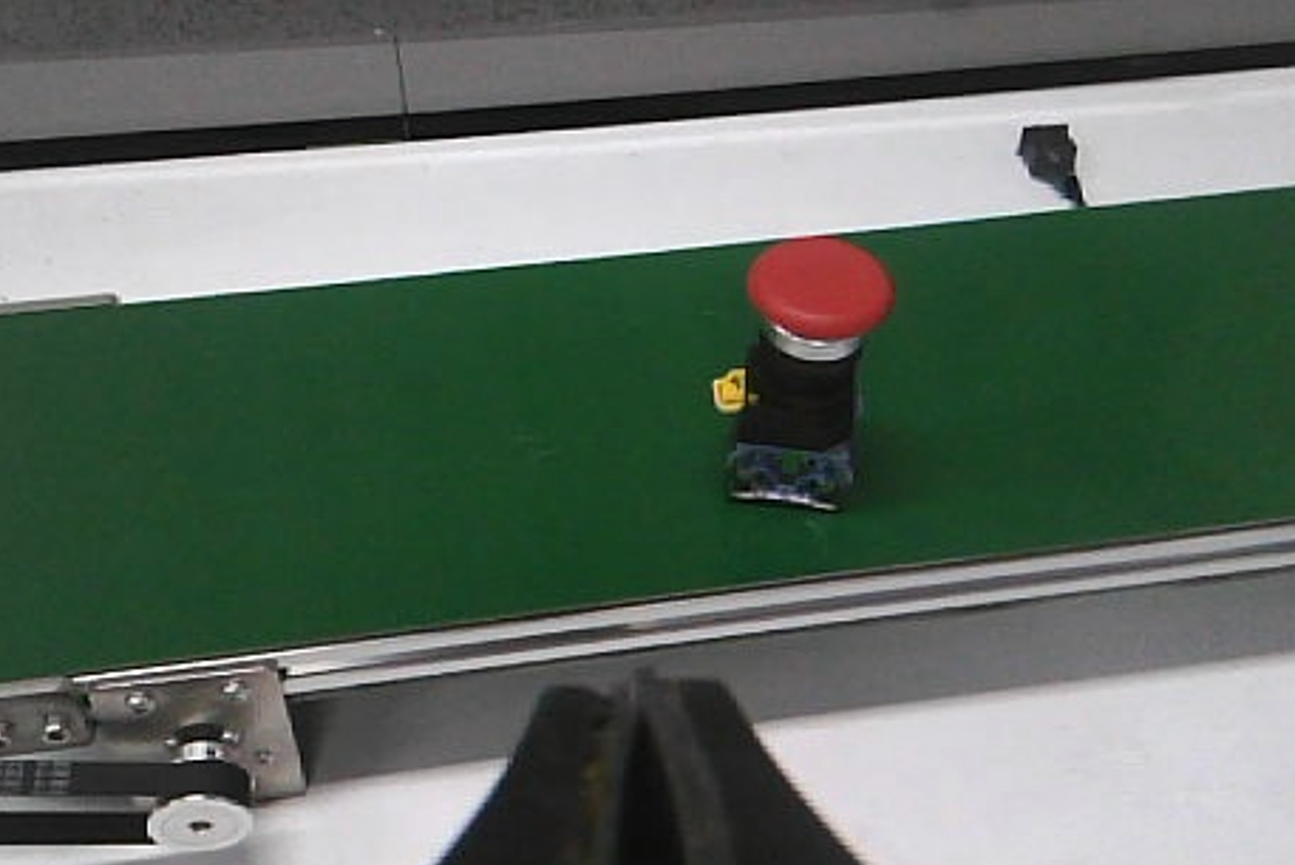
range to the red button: 14.2 inches.
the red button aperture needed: 1.5 inches.
